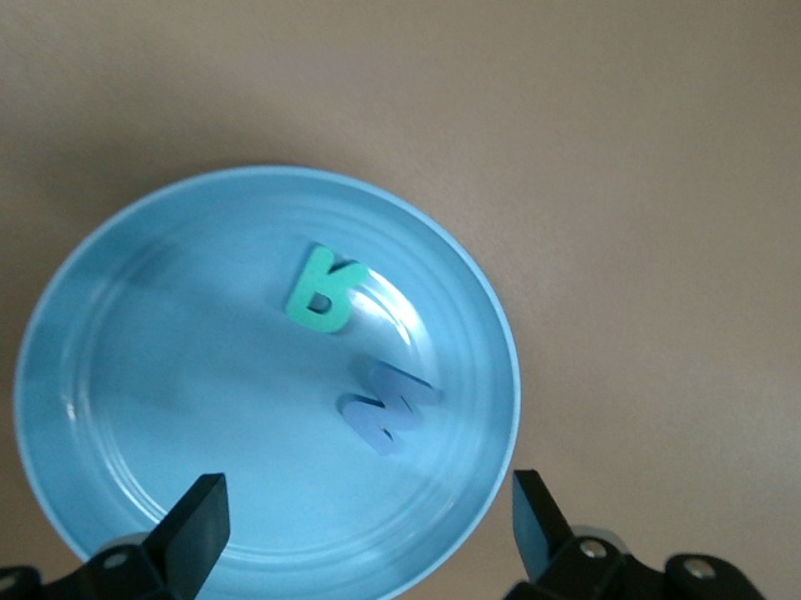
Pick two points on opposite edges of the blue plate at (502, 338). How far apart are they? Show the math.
Actual size ~ 19.5 cm
Edges: (15, 383), (520, 383)
Apparent size = 520 - 15 = 505 px
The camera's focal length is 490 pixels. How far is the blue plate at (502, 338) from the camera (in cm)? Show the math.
Distance = focal length * actual size / apparent size = 490 * 19.5 / 505 = 18.9 cm
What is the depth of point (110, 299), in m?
0.188
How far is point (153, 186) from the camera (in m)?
0.193
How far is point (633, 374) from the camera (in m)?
0.242
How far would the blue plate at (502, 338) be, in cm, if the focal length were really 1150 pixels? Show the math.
Distance = focal length * actual size / apparent size = 1150 * 19.5 / 505 = 44.4 cm
